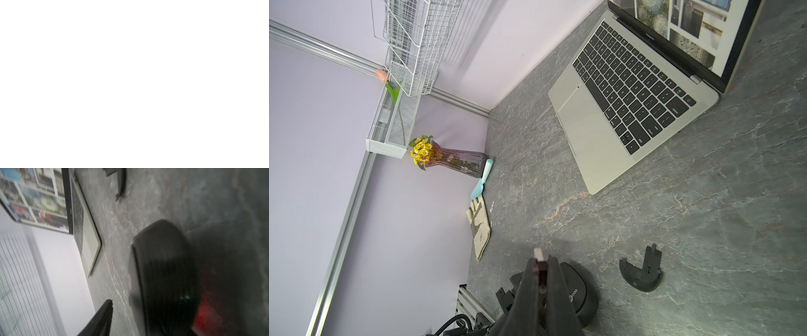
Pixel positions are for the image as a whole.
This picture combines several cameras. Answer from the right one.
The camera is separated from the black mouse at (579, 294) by 28.9 centimetres.
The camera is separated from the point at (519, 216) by 51.5 centimetres.
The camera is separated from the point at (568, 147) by 42.0 centimetres.
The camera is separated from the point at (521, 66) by 66.5 centimetres.
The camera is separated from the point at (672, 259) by 23.3 centimetres.
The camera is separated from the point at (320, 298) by 52.2 centimetres.
